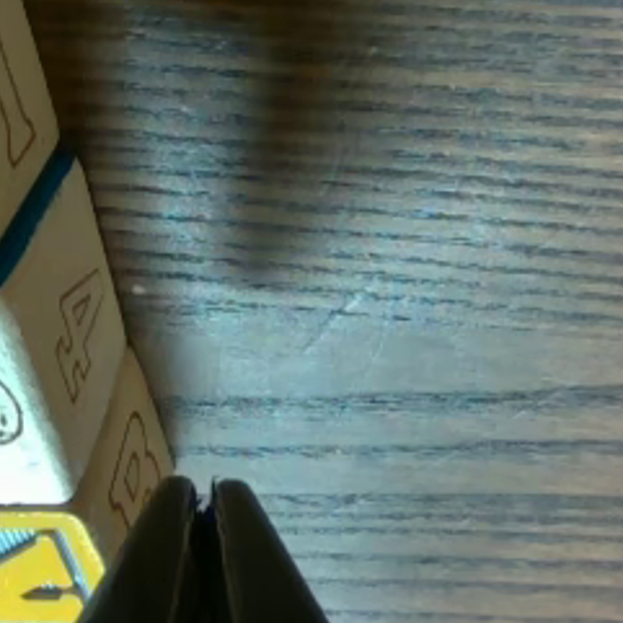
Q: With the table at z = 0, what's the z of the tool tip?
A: ~1.2 in
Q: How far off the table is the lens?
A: ~3.6 in
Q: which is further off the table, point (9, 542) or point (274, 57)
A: point (9, 542)
